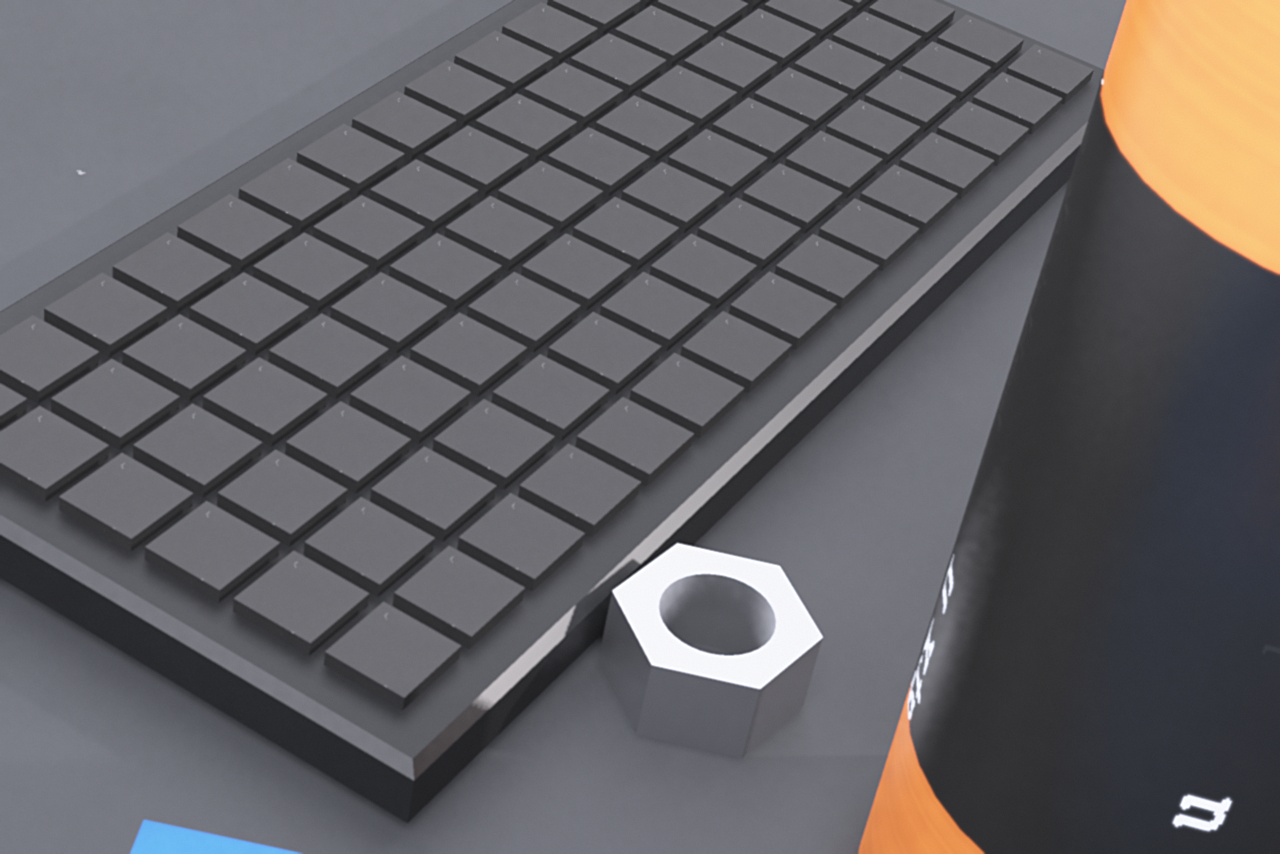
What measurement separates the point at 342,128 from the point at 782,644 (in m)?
0.169

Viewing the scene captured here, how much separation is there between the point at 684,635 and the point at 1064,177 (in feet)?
0.633

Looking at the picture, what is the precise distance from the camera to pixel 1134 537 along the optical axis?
1.069ft

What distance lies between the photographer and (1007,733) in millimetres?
356

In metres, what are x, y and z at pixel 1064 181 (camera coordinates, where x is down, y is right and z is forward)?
(-0.058, 0.100, 0.593)

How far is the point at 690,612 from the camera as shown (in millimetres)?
447

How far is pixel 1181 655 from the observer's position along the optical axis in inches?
13.00

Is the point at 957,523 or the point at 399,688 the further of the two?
the point at 957,523

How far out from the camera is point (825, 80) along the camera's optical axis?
58.6 cm

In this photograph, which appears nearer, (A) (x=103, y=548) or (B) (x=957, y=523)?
(A) (x=103, y=548)

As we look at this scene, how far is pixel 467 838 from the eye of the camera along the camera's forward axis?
0.408 meters

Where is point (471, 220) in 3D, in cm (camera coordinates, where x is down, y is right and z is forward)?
(-4.2, -3.4, 51.6)

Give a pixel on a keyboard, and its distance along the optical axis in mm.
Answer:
[500, 349], 483 mm

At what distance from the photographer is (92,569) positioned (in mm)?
422

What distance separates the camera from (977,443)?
1.681ft

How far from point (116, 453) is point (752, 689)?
0.121 meters

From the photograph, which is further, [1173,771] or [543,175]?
[543,175]

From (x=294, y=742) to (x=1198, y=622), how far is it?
156 mm
